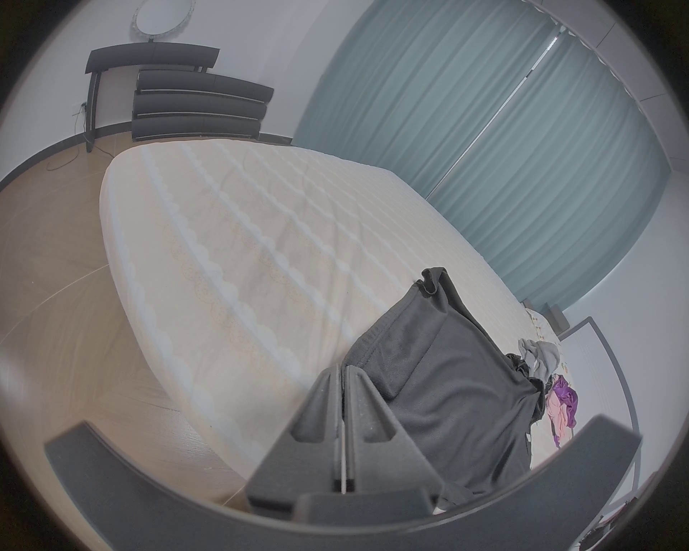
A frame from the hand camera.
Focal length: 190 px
If I'm looking through this camera, how far away is the point at (436,168)?
Options: 250.6 centimetres | 130.4 centimetres
=> 130.4 centimetres
For this image, determine the depth of the point at (248,393).
Options: 23.9 centimetres | 12.2 centimetres
=> 12.2 centimetres
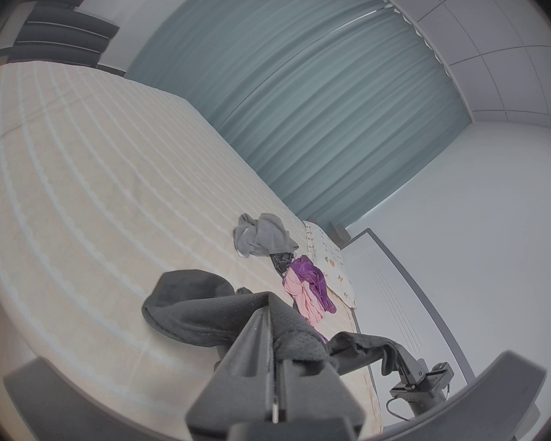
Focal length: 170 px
If I'm looking through this camera, how far away is the point at (371,163)?
Options: 702.1 centimetres | 1504.0 centimetres | 153.0 centimetres | 327.8 centimetres
=> 153.0 centimetres
For this image, determine the depth of the point at (345,145).
Options: 210.9 centimetres | 105.9 centimetres | 149.4 centimetres
=> 149.4 centimetres
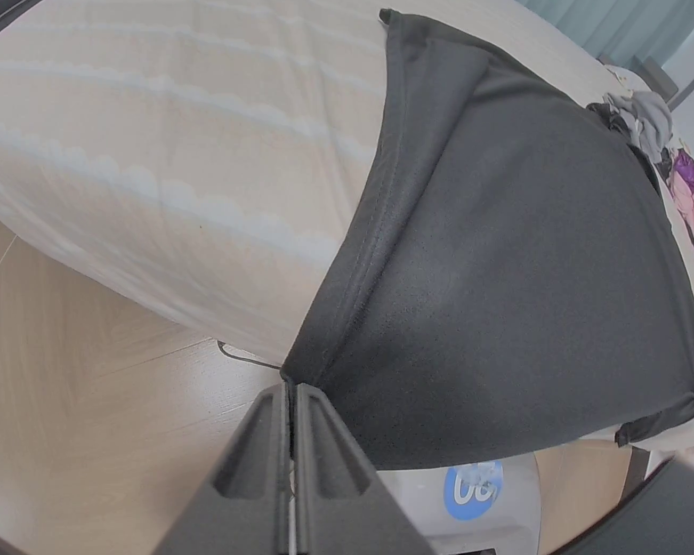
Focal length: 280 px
If I'm looking through this camera, how far away is the point at (298,244)?
Options: 6.5 centimetres | 14.3 centimetres | 31.3 centimetres
=> 14.3 centimetres
For this image, determine the depth of the point at (113,336).
Options: 377.2 centimetres | 86.2 centimetres | 41.2 centimetres | 180.3 centimetres
=> 41.2 centimetres
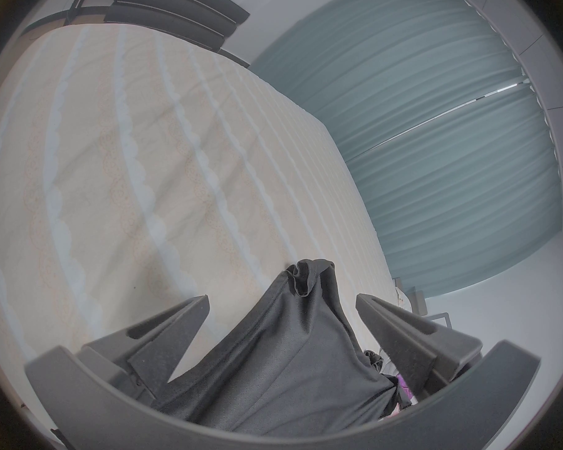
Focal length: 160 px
If I'm looking through this camera, how far away is the point at (181,148)?
Options: 15.0 centimetres | 5.4 centimetres | 24.9 centimetres | 9.0 centimetres
=> 15.0 centimetres
For this image, determine the depth of the point at (387,103).
Options: 44.6 centimetres | 97.5 centimetres
=> 97.5 centimetres
